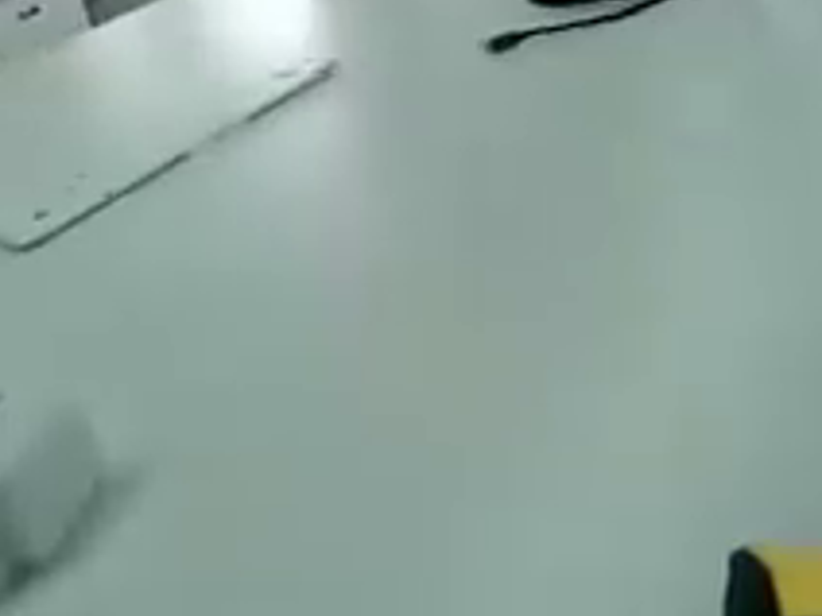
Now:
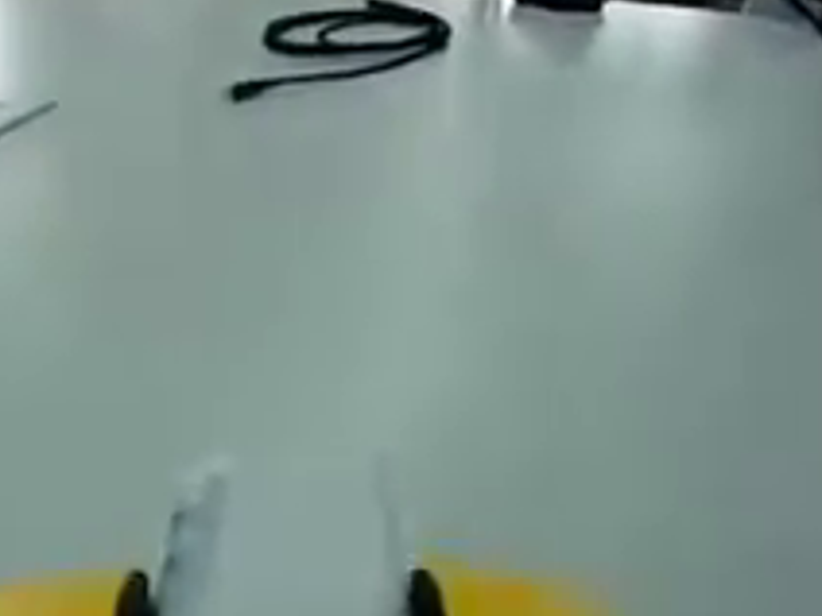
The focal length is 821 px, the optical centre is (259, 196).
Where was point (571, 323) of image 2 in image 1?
[765, 235]
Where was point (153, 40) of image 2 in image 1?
[430, 2]
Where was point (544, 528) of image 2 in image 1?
[699, 411]
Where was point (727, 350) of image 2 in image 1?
out of view
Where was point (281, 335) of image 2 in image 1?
[508, 252]
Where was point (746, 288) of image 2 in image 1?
out of view
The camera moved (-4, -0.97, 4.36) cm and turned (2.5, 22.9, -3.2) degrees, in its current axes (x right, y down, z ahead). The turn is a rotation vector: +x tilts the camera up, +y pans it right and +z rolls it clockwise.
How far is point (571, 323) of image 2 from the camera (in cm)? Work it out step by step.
Same point in image 1: (765, 235)
Lens distortion: too large to triangulate
Estimated depth ≈ 27.3 cm
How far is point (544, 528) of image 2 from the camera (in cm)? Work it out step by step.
Same point in image 1: (699, 411)
Lens distortion: too large to triangulate
Estimated depth ≈ 18.8 cm
